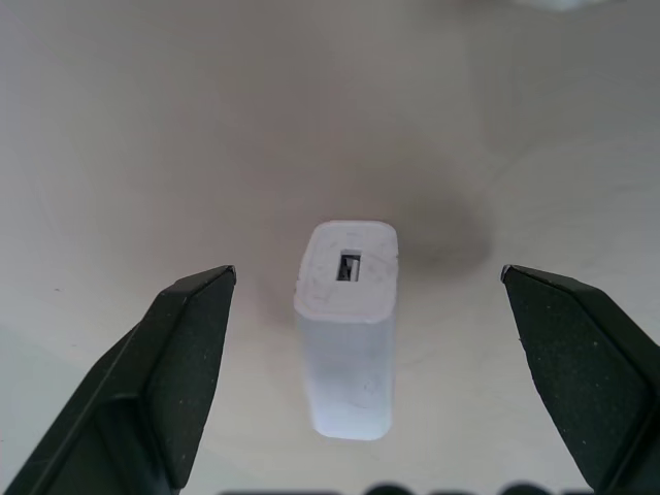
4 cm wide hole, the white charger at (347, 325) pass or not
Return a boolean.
True
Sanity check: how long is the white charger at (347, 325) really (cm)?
Roughly 6.1 cm
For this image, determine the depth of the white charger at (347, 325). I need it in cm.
Roughly 8.8 cm
